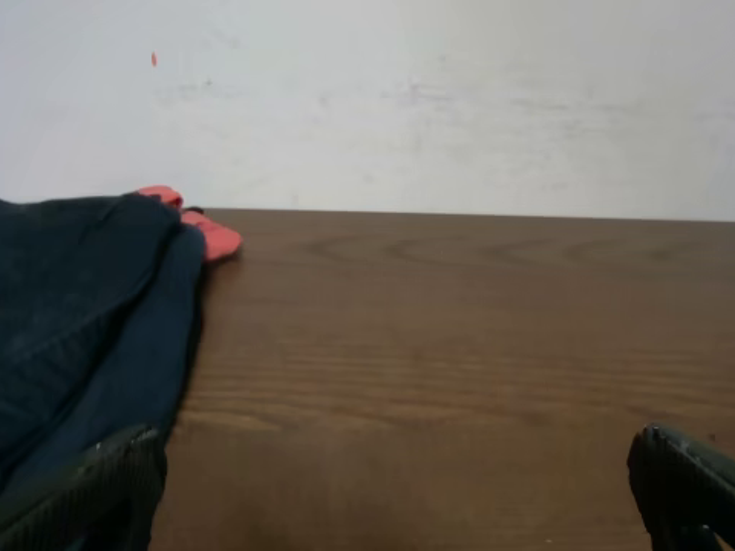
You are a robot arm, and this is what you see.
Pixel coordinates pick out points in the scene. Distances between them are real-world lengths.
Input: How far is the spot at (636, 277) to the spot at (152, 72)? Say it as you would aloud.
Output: five hundred forty-nine millimetres
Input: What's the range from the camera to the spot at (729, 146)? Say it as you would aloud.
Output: five hundred ninety-six millimetres
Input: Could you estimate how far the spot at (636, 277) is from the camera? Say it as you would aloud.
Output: five hundred two millimetres
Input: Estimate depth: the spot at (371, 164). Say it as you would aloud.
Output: five hundred eighty-eight millimetres
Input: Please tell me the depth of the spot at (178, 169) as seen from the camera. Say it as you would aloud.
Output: five hundred eighty-two millimetres
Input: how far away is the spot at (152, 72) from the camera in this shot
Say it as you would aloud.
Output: five hundred thirty millimetres
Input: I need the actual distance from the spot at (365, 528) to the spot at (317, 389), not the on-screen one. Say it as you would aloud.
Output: one hundred nine millimetres
